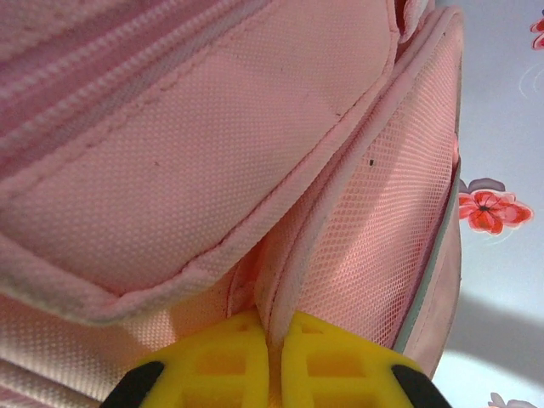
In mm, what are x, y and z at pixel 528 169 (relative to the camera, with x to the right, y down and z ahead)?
(381, -51, 491)

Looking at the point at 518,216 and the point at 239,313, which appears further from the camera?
the point at 518,216

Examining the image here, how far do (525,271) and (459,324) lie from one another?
5.38 inches

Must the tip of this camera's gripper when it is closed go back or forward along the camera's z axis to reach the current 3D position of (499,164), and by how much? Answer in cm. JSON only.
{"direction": "forward", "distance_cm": 41.6}

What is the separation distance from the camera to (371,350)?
0.07 m

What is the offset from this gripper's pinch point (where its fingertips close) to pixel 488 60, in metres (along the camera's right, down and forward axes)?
(0.330, -0.249, 0.410)

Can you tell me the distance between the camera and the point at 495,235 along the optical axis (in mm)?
523

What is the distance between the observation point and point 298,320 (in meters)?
0.08

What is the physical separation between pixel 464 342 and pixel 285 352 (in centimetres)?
62.7

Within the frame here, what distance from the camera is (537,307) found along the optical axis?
500 millimetres

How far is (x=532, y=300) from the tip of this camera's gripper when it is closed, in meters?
0.58

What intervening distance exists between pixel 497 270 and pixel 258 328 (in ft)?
1.91

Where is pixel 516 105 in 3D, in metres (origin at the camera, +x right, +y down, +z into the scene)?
(0.364, -0.146, 0.492)

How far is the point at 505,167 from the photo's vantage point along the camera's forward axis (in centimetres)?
50.7

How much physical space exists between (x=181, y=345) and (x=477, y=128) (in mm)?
587

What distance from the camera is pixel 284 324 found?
0.258 feet

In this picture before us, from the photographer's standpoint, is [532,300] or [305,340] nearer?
[305,340]

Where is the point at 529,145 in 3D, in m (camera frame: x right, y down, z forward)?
(0.381, -0.085, 0.488)

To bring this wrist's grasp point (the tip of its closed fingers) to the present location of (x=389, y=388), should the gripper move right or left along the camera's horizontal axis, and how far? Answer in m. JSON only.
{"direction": "right", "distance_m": 0.019}

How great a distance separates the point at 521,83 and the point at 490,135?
0.08 m

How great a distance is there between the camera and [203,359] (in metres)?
0.07

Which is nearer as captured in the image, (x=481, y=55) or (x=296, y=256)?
(x=296, y=256)

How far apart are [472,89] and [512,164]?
0.431ft

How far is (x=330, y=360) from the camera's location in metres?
0.07

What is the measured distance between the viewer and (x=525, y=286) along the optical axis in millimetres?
506
